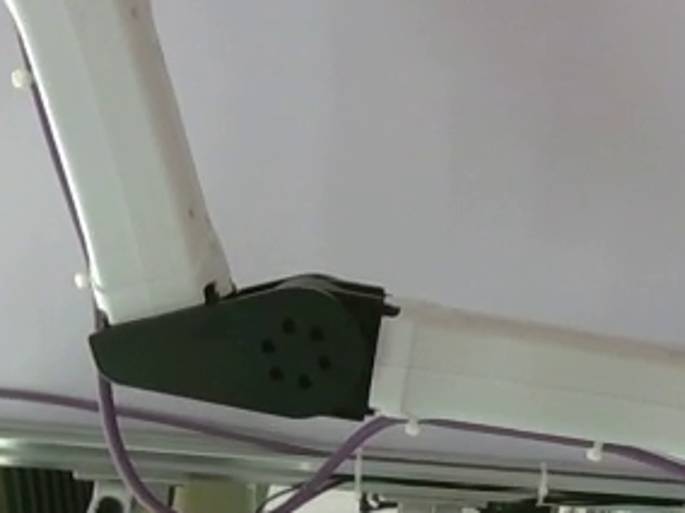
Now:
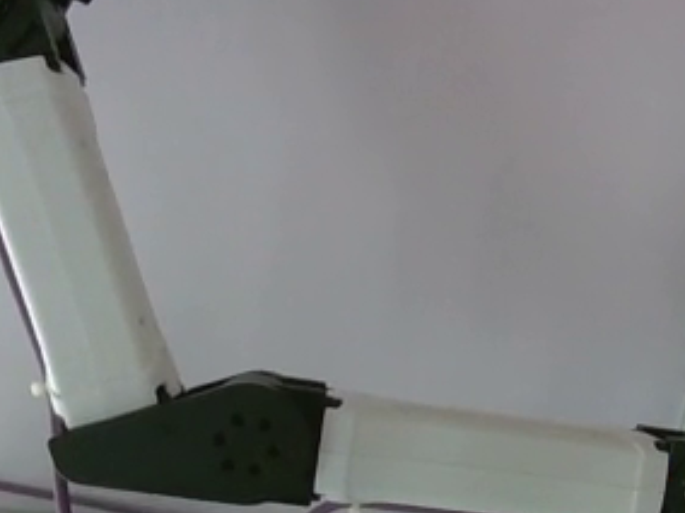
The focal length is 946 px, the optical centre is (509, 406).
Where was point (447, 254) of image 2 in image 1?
[512, 153]
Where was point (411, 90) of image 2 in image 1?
out of view
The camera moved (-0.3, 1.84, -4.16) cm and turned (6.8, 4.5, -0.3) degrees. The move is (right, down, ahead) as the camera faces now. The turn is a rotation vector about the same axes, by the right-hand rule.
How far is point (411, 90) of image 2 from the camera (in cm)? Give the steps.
Same point in image 1: out of view, so can't triangulate
Estimated depth ~ 73.7 cm
